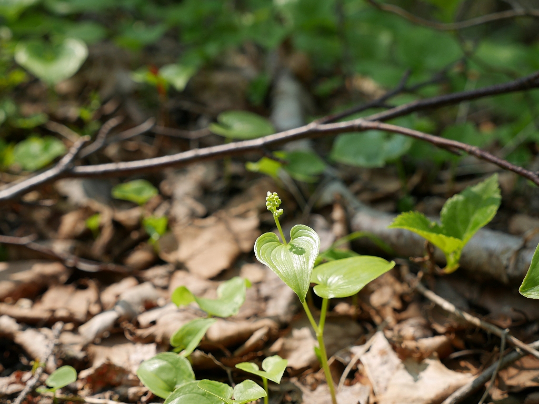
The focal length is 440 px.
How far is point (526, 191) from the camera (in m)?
0.411
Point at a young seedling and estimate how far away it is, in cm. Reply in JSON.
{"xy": [456, 219], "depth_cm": 29.7}
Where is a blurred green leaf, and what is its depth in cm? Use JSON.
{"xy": [37, 152], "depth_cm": 47.1}
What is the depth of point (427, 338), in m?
0.298
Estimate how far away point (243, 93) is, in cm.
66.4
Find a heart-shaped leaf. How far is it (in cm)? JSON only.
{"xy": [347, 275], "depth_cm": 25.4}
